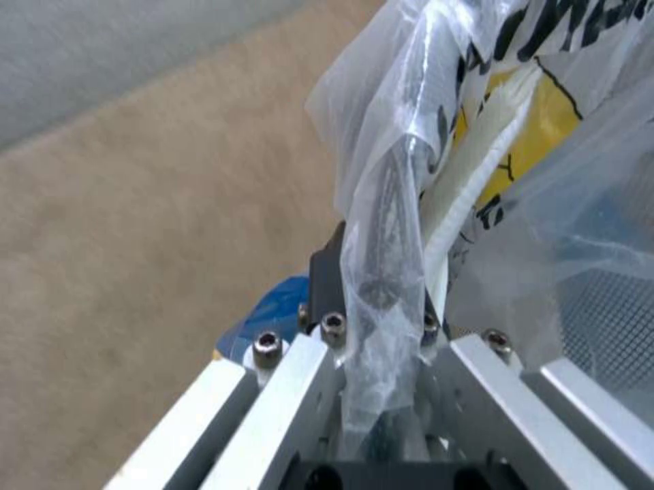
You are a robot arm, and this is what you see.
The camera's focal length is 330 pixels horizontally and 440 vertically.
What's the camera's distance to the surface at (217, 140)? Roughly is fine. 71 cm
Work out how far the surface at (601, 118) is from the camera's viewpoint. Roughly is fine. 16 cm
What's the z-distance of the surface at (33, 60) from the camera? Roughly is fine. 67 cm
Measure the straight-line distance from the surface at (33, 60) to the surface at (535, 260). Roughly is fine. 91 cm
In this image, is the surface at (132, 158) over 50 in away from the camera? No
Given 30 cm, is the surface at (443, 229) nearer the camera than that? Yes
